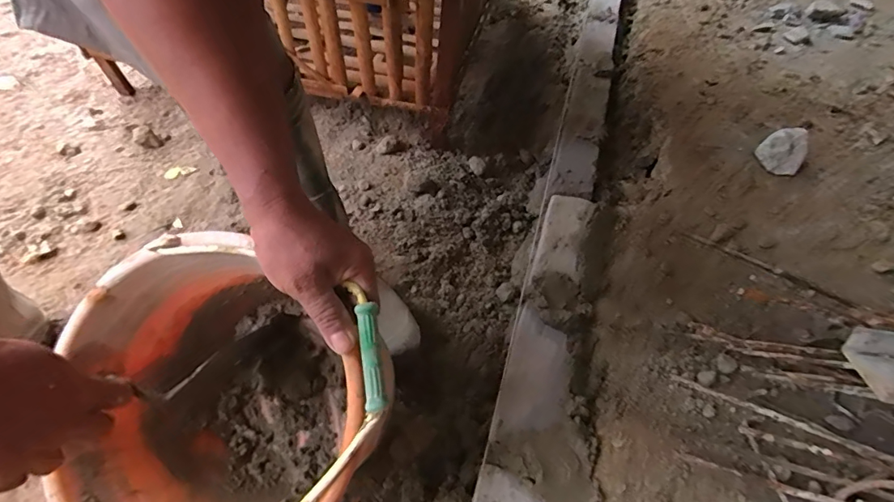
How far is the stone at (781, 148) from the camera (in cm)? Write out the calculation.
Edge pixels: (753, 151), (807, 151)
Actual span ≈ 9.8 cm
Span in the image = 807 − 753 = 54 px
Focal length ≈ 470 px
Distance = focal length × actual span ÷ span in the image = 470 × 9.8 ÷ 54 = 85.3 cm
